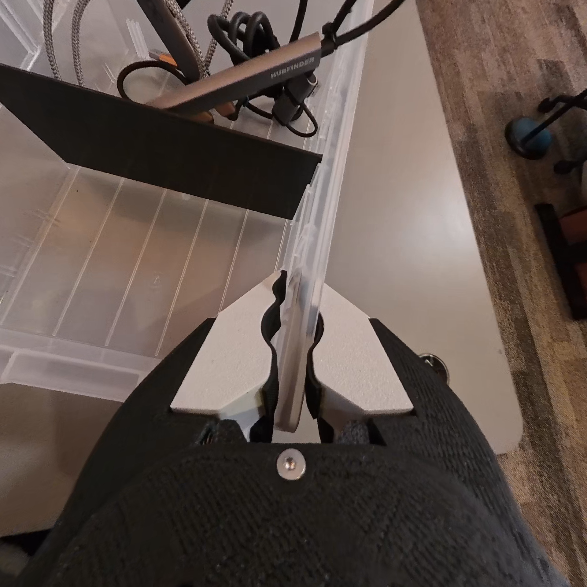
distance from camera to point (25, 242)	182 millimetres
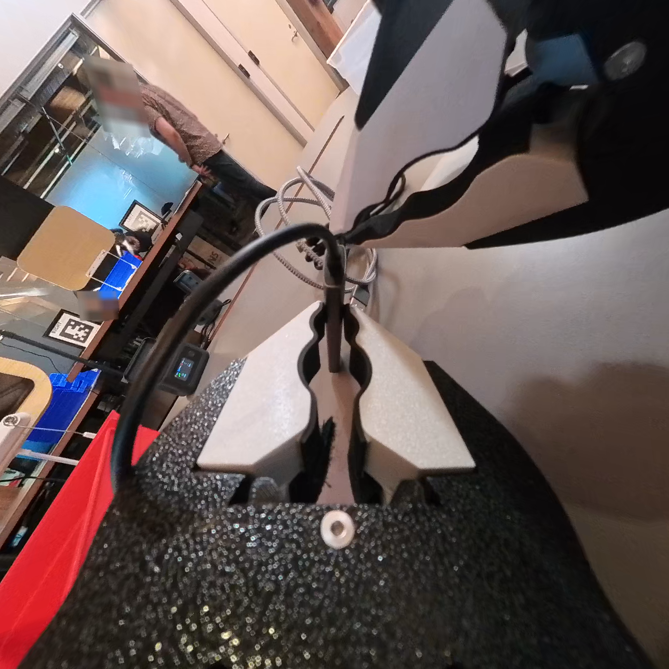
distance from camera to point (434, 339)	169 millimetres
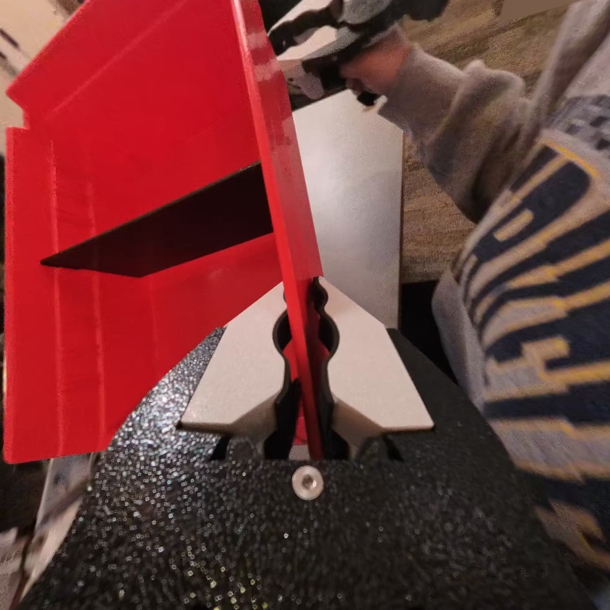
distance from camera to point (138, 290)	254 millimetres
